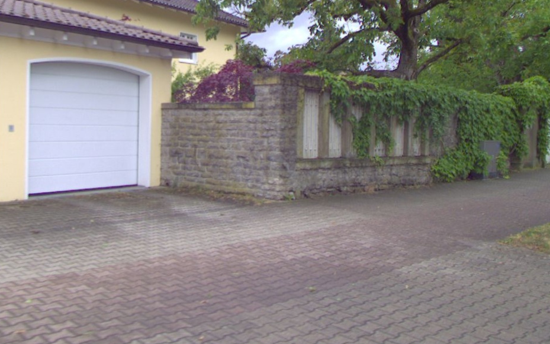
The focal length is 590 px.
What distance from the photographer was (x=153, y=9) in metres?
23.9

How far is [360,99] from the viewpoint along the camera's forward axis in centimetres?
1179

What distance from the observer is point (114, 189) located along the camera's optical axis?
10426mm

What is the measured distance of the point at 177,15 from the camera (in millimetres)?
25171

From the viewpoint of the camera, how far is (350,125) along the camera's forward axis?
11.6 meters

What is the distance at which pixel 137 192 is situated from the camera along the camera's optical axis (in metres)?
10.2

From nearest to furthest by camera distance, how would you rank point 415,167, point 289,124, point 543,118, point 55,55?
point 55,55
point 289,124
point 415,167
point 543,118

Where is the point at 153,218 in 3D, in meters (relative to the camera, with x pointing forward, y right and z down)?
(7.99, -1.68, 0.62)

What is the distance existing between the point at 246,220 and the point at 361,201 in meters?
2.95

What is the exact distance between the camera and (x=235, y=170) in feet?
34.7

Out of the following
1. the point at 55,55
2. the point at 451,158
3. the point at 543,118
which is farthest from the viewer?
the point at 543,118

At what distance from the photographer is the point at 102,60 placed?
10.1 metres

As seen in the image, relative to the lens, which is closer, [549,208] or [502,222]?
[502,222]

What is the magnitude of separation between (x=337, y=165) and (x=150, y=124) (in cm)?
367

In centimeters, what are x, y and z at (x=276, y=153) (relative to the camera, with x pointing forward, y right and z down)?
(1008, 0, -30)

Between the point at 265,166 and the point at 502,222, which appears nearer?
the point at 502,222

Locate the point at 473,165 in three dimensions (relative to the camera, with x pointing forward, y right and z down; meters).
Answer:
(15.84, 5.01, -0.19)

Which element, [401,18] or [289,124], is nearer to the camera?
[289,124]

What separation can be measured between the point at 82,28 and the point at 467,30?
12.8 m

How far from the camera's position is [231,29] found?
28510mm

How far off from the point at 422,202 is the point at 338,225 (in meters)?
3.13

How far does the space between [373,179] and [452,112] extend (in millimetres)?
3562

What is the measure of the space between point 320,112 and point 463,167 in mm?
5680
